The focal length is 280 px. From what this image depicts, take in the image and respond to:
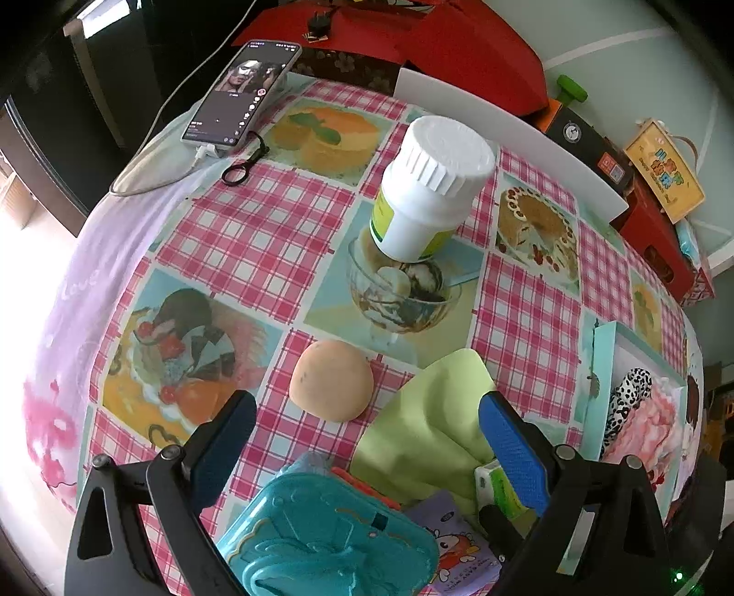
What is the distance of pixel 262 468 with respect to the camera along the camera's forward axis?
0.153 m

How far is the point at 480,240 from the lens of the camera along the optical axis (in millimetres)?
230

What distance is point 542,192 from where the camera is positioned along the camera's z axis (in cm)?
26.6

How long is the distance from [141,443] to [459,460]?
0.721ft

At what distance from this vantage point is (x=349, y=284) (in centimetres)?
19.9

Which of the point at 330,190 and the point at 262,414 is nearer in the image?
the point at 262,414

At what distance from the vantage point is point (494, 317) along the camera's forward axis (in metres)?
0.209

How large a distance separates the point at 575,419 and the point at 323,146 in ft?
1.143

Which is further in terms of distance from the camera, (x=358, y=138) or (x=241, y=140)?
(x=358, y=138)

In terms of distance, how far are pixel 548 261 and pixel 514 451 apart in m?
0.231

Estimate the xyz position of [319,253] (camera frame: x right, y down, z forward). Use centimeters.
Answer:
(-3.4, -4.5, 20.1)

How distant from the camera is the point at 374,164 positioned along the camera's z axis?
0.235 m

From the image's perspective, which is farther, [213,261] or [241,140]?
[241,140]

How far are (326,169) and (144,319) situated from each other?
194 millimetres

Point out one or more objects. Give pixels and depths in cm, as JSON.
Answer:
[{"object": "teal pouch", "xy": [321, 537], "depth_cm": 7.6}, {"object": "round peach sponge", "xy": [331, 379], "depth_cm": 16.0}]

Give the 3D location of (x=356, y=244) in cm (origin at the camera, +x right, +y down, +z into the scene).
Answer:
(-0.7, -5.4, 21.0)

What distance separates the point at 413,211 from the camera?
0.491 ft

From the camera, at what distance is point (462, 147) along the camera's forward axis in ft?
0.398
